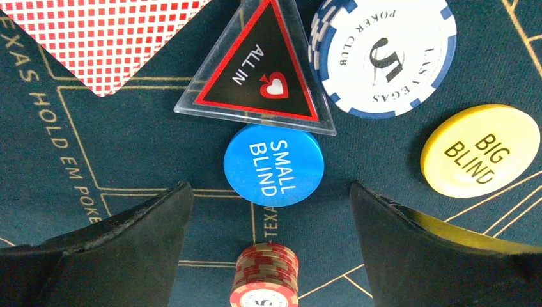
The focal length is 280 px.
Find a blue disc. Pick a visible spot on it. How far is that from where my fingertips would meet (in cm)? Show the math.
Where the fingertips would meet: at (268, 186), depth ≈ 14.9 cm
Blue disc: at (273, 159), depth ≈ 13.5 cm
Forward = object depth − fingertip depth = 13.5 − 14.9 = -1.4 cm
Right of the fingertips ≈ 0.3 cm
Down from the fingertips ≈ -1.5 cm
Distance = √(forward² + right² + down²) = √((-1.4)² + 0.3² + (-1.5)²) = 2.1 cm
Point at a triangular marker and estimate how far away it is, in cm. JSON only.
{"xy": [262, 89], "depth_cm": 11.3}
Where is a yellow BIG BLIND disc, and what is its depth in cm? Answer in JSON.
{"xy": [480, 148], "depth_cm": 12.7}
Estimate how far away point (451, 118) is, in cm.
12.5
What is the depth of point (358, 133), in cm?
13.2
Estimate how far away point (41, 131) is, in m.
0.138
